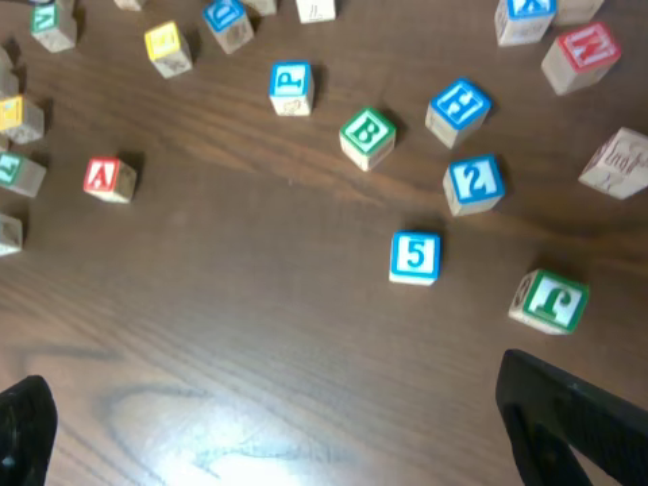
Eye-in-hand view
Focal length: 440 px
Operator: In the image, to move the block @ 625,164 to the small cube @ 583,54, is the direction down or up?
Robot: up
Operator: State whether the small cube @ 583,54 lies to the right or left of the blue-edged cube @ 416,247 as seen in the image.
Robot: right
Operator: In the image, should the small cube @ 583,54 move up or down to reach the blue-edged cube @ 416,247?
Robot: down
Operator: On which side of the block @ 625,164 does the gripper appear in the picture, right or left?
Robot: left
